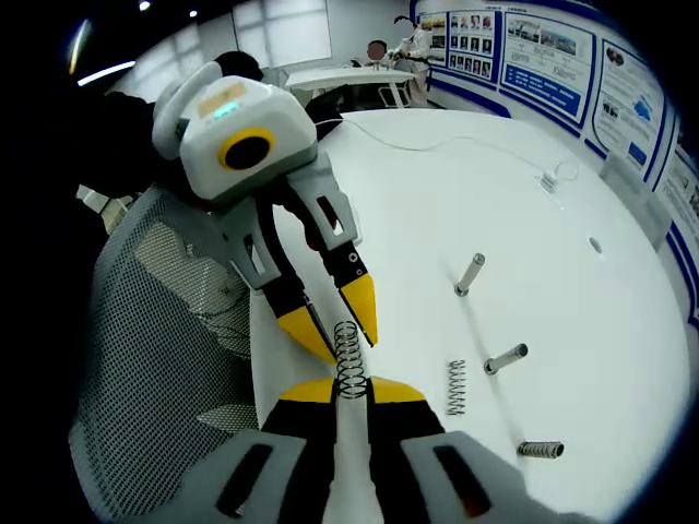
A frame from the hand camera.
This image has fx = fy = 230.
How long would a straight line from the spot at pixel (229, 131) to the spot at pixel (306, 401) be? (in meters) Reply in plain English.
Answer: Just about 0.113 meters.
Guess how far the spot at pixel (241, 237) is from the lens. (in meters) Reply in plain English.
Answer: The camera is 0.129 meters from the spot at pixel (241, 237).
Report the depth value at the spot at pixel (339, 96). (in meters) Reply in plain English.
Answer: 0.489 meters or so.
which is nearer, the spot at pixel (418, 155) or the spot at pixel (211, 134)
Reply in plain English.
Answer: Should be the spot at pixel (211, 134).
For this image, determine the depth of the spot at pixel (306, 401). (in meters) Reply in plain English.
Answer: Roughly 0.076 meters.
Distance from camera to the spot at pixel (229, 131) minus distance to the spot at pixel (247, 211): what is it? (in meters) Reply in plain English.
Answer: Close to -0.056 meters.
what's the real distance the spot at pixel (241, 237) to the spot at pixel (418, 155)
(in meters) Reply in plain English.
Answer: The distance is about 0.408 meters.
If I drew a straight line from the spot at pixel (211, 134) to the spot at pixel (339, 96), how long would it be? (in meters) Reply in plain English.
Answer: Straight line: 0.583 meters.
